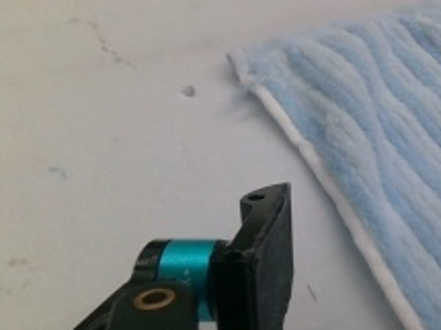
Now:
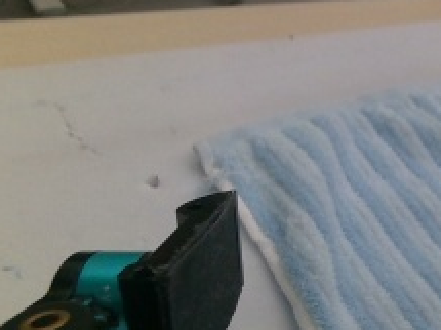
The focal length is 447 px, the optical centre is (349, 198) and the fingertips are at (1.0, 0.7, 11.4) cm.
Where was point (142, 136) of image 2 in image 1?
[175, 49]
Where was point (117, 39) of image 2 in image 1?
out of view
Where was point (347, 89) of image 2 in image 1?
[382, 0]
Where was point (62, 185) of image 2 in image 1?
[100, 95]
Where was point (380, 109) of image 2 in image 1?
[418, 18]
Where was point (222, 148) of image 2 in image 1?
[256, 57]
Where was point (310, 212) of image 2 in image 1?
[350, 111]
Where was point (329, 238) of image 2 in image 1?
[371, 137]
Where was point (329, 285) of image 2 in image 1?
[373, 180]
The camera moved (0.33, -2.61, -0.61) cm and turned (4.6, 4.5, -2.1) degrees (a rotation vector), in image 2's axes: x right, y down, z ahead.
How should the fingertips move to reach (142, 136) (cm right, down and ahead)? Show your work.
In image 1: (175, 49)
Lens distortion: small
Without the rotation = (175, 49) rotated by (-4.6, -4.5, 2.1) degrees = (143, 77)
Shift in y = 77 - 136 = -59 px
Pixels from centre = 77 - 198 = -121 px
Depth = (focal length * move down - pixels from centre * move ahead) / shift = (447 * (-2.61) - (-121) * (-0.61)) / (-59) = (-1166.67 - 73.81) / (-59) = -1240.48 / (-59) = 21.0 cm
Right of the camera = (x - centre x) * depth / focal length = (142 - 349) * 21.0 / 447 = -9.7 cm
Down from the camera = (y - centre y) * depth / focal length = (136 - 198) * 21.0 / 447 = -2.9 cm
Offset = (right, down, depth) - fingertips = (-9.7, -2.9, 21.0) - (1.0, 0.7, 11.4) = (-10.7, -3.6, 9.6) cm
Is that point where the fingertips would close? no
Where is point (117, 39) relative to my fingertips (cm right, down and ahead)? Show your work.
In image 1: out of view, so can't triangulate
Depth by eye ≈ 24.9 cm
Right of the camera ≈ -13.0 cm
Down from the camera ≈ -9.0 cm
Offset = (right, down, depth) - fingertips = (-13.0, -9.0, 24.9) - (1.0, 0.7, 11.4) = (-14.0, -9.7, 13.5) cm
Is that point where the fingertips would close? no
